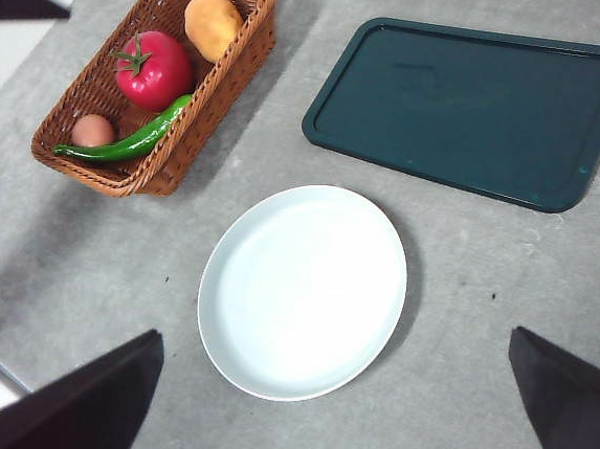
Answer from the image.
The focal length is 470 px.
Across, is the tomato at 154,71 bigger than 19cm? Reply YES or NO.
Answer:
NO.
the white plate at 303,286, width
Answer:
18.7cm.
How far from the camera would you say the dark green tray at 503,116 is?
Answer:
41.9cm.
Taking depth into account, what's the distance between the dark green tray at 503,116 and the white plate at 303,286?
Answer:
23.1cm.
